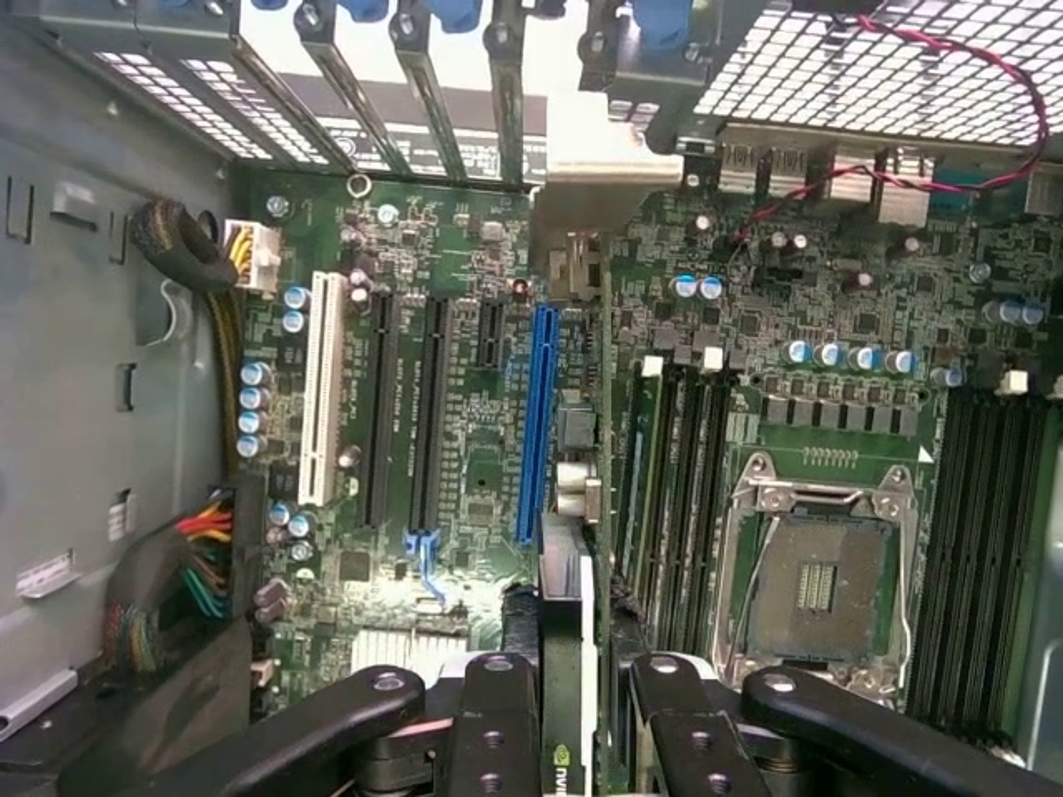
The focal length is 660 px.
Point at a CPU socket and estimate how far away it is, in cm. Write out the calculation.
Pixel: (814, 576)
Edges: (719, 567), (907, 585)
Apparent span = sqrt((907 - 719)**2 + (585 - 567)**2) = 189 px
True span ~ 7.5 cm
Depth = focal length * true span / apparent span = 660 * 7.5 / 189 = 26.2 cm
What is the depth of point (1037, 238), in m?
0.250
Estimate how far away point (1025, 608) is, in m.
0.259
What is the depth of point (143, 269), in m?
0.196
